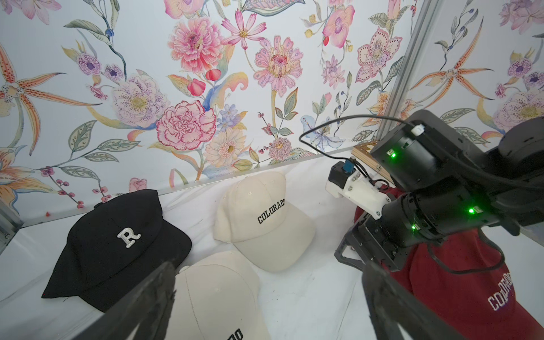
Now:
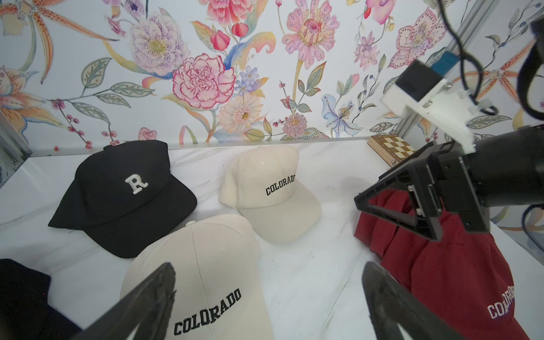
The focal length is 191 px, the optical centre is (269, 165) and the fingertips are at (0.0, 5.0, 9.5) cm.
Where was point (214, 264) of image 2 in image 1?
[210, 306]
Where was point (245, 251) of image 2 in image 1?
[241, 287]
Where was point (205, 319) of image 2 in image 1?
out of view
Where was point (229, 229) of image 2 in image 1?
[222, 268]
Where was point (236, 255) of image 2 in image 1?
[232, 294]
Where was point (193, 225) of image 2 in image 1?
[186, 270]
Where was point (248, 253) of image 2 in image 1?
[245, 289]
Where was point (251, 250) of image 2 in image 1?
[248, 285]
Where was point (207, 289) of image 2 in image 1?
[205, 335]
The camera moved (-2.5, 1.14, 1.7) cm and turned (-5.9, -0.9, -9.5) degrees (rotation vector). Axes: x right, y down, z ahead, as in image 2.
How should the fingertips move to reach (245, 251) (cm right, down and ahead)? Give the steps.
In image 1: (241, 287)
Lens distortion: small, but non-square pixels can throw off triangulation
Depth ~ 26.8 cm
Right of the camera ~ -3.4 cm
Down from the camera ~ 11.2 cm
From the fingertips = (right, down, depth) - fingertips = (-3.4, 11.2, 26.8) - (0.0, 5.0, 9.5) = (-3.4, 6.2, 17.3) cm
Between the fingers? no
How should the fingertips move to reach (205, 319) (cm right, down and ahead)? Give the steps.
In image 1: out of view, so can't triangulate
Depth ~ 22.9 cm
Right of the camera ~ -7.7 cm
Down from the camera ~ 17.3 cm
From the fingertips = (right, down, depth) - fingertips = (-7.7, 17.3, 22.9) - (0.0, 5.0, 9.5) = (-7.7, 12.3, 13.4) cm
Between the fingers? no
